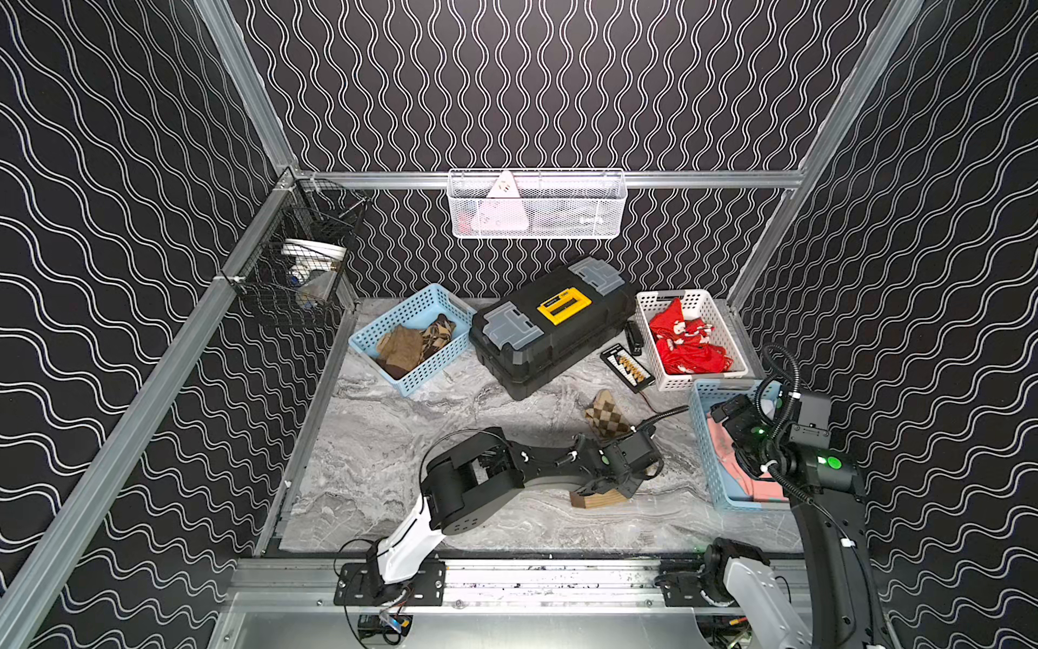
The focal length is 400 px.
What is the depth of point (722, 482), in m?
0.803
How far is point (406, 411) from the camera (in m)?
0.991
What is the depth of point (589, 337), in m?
1.000
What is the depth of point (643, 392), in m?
1.029
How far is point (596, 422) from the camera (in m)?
0.963
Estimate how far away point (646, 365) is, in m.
1.075
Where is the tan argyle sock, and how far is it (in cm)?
(439, 333), 106.0 cm
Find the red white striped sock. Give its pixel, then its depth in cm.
(686, 357), 100.1 cm
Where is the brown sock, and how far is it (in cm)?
(398, 350), 100.5 cm
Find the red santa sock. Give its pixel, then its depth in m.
(670, 334), 1.034 m
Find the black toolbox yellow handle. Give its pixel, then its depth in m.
(512, 337), 0.909 m
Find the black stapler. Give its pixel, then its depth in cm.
(633, 336), 110.2 cm
